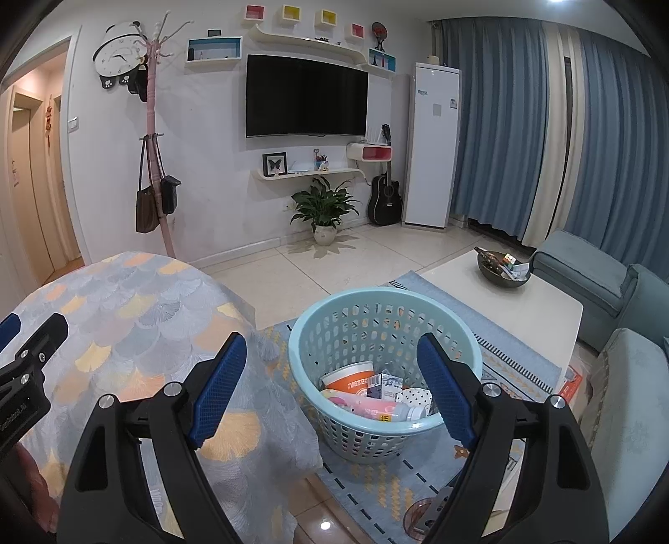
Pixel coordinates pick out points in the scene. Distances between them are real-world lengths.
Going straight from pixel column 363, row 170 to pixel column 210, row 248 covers 1.5m.
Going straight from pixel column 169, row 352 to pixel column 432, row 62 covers 2.8m.
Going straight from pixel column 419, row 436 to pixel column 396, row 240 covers 1.9m.
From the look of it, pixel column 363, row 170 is 2.2m from the camera.
